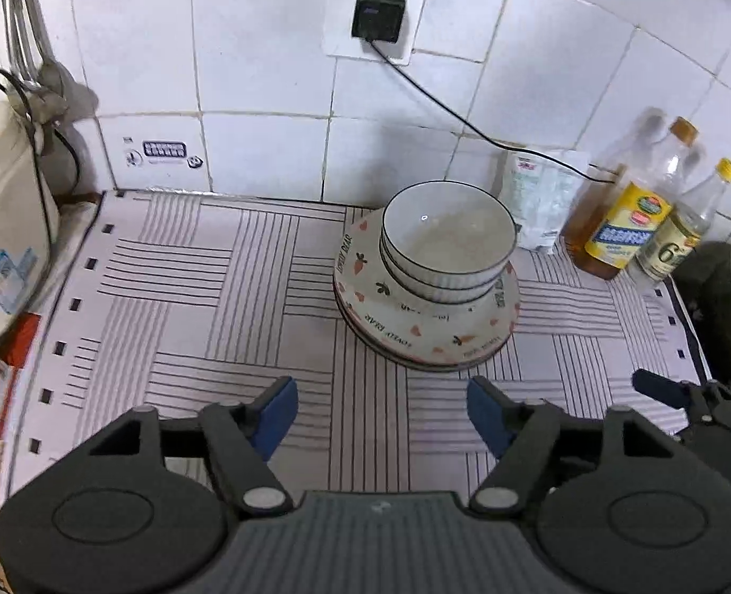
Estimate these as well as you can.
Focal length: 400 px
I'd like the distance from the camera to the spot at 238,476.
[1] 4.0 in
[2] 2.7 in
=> [2] 2.7 in
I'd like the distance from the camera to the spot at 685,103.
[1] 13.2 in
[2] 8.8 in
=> [1] 13.2 in
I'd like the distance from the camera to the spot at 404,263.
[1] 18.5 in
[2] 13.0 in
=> [2] 13.0 in
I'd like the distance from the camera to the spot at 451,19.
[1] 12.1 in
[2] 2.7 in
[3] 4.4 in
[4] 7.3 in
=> [1] 12.1 in
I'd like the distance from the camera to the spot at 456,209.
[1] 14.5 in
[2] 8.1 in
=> [1] 14.5 in
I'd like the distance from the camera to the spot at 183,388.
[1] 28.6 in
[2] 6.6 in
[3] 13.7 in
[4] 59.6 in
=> [3] 13.7 in
